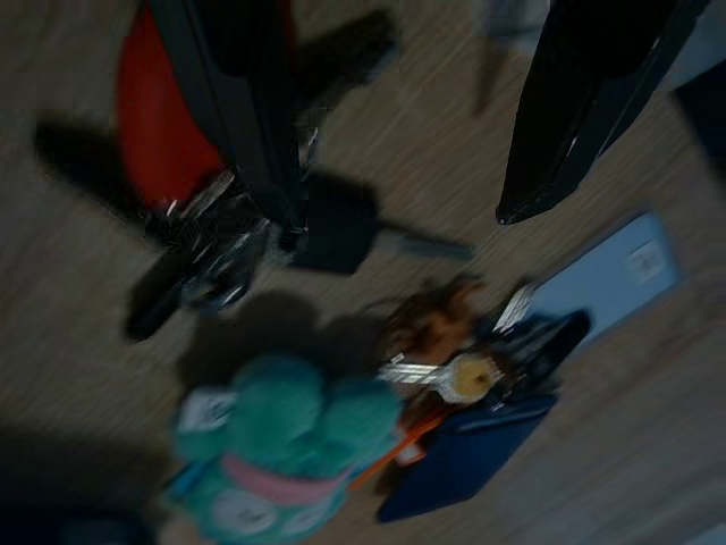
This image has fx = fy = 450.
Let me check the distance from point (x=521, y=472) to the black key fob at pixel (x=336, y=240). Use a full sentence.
The Euclidean distance from point (x=521, y=472) to the black key fob at pixel (x=336, y=240) measures 23.0 cm.
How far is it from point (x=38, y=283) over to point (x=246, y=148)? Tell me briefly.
The estimated distance from point (x=246, y=148) to point (x=38, y=283) is 10.6 cm.
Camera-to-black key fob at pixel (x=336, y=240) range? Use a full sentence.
The depth of the black key fob at pixel (x=336, y=240) is 14.2 cm.
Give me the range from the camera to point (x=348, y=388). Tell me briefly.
Point (x=348, y=388) appears at a camera distance of 16.2 cm.
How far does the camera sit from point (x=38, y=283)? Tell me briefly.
Measured from the camera, point (x=38, y=283) is 13.9 cm away.
